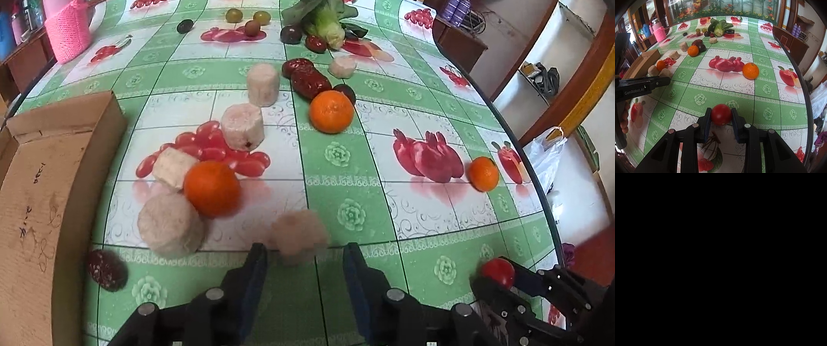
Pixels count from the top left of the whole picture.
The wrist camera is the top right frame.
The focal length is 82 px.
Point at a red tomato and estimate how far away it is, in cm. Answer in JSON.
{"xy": [721, 114], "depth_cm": 9.8}
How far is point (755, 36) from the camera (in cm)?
30.5
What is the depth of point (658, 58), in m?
0.24
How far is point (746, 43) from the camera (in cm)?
25.3
